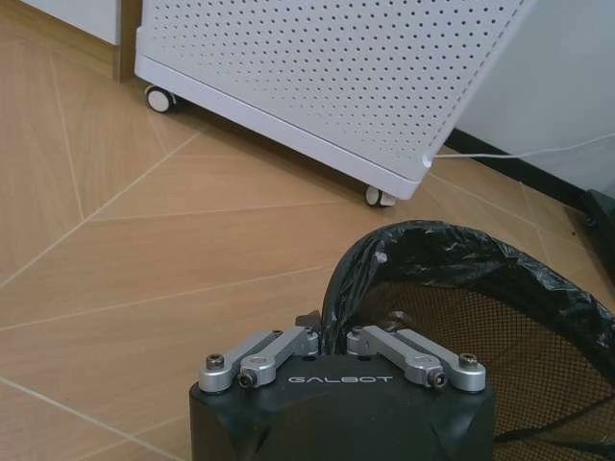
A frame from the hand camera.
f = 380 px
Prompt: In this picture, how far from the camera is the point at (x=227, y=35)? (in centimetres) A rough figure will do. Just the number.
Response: 61

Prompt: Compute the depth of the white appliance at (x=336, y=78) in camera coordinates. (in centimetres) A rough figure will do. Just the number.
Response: 60

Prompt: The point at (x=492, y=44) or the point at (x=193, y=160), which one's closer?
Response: point at (x=492, y=44)

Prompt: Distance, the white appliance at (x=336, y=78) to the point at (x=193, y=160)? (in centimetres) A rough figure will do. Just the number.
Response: 28

